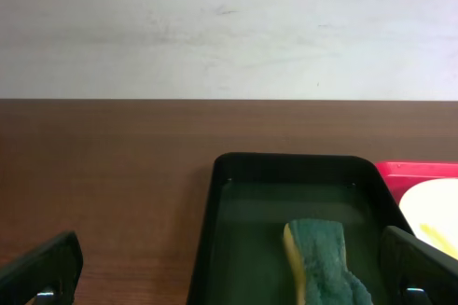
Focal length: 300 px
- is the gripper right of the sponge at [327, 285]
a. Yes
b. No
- b
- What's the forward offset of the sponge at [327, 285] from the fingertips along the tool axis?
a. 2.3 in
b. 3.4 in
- b
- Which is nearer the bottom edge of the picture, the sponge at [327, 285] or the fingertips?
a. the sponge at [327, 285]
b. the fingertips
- a
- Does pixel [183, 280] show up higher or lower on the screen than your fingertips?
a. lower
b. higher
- a
